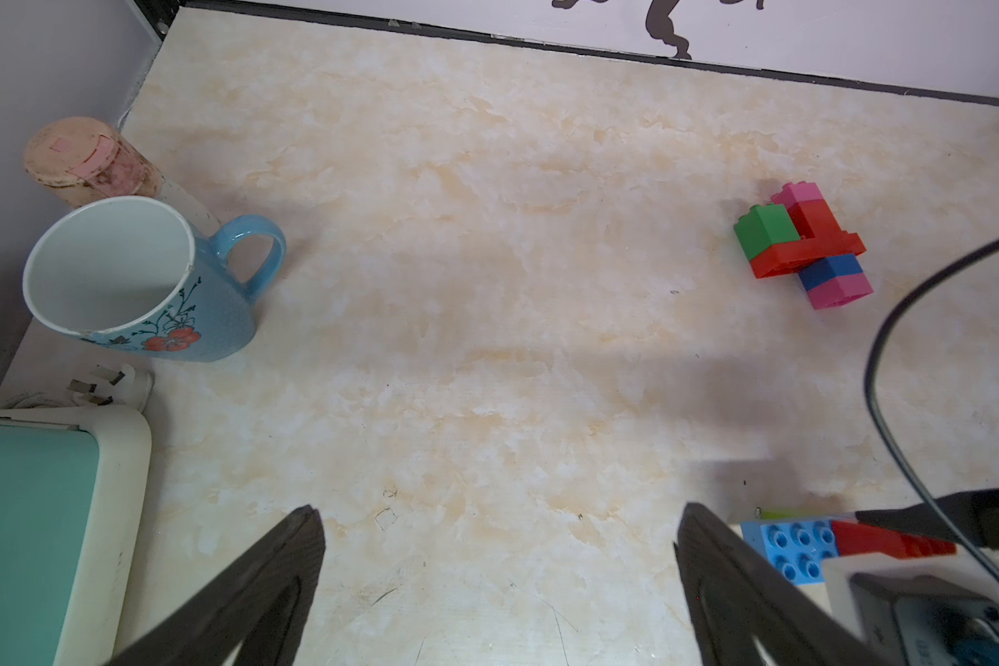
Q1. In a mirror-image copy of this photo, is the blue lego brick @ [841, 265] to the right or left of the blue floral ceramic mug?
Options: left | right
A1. left

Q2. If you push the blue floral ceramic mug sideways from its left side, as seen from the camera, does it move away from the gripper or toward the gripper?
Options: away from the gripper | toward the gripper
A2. toward the gripper

